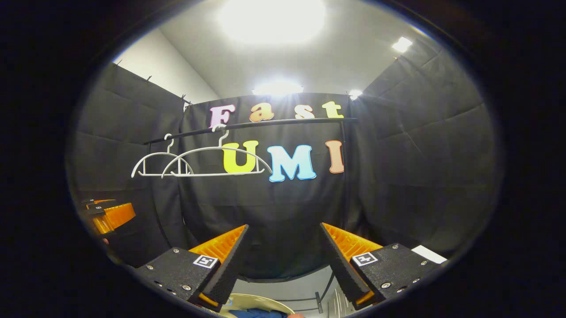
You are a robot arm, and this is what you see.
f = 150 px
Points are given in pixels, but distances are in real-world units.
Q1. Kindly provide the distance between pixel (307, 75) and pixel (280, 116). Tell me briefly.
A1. ~182.1 cm

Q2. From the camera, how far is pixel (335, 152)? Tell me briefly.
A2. Pixel (335, 152) sits about 104.7 cm away.

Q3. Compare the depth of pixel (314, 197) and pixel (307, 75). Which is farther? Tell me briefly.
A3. Pixel (307, 75).

